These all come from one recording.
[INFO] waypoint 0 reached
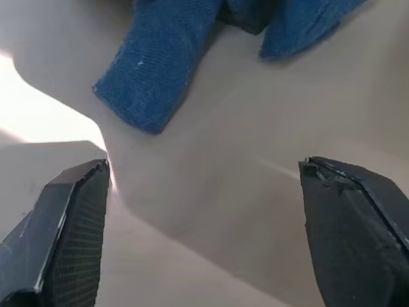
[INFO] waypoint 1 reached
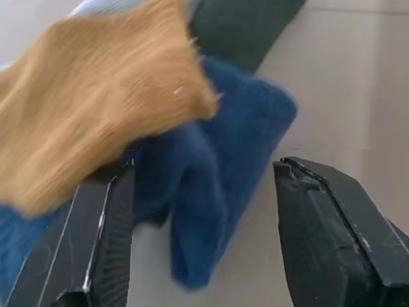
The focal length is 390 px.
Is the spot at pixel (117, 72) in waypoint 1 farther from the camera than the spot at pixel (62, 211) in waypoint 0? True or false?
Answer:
True.
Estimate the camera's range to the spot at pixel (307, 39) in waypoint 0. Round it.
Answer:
17 cm.
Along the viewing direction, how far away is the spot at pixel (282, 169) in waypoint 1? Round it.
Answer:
9 cm.
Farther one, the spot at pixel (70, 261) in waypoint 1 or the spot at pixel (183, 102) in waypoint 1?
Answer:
The spot at pixel (183, 102) in waypoint 1.
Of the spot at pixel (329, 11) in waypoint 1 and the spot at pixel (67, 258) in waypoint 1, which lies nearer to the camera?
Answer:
The spot at pixel (67, 258) in waypoint 1.
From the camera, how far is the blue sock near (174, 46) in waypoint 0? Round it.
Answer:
15 cm.
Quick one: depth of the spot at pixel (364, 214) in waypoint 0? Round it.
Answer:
7 cm.
